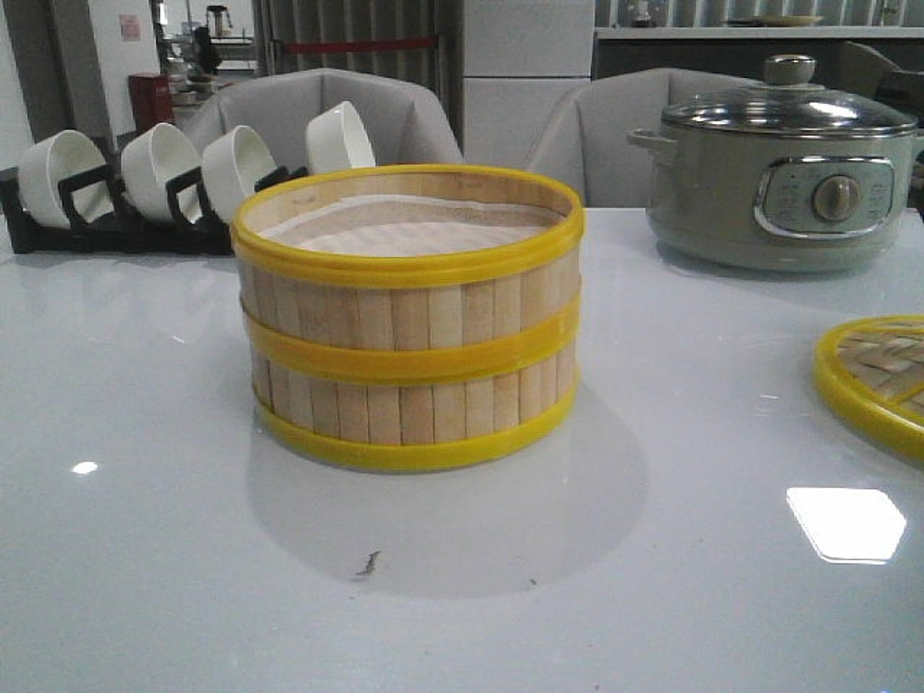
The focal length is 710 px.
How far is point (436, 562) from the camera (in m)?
0.342
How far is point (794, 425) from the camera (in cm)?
45.4
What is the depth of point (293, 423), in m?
0.414
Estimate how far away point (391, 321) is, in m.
0.362
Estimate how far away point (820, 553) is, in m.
0.343
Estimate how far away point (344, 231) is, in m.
0.525
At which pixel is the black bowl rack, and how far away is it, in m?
(204, 237), 0.767 m
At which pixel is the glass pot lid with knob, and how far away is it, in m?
(789, 98), 0.701 m
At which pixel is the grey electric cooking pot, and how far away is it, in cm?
(780, 173), 63.3 cm
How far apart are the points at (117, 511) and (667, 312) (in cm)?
45.7
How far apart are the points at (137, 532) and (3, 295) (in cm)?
43.6
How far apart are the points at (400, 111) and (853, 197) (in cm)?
66.2
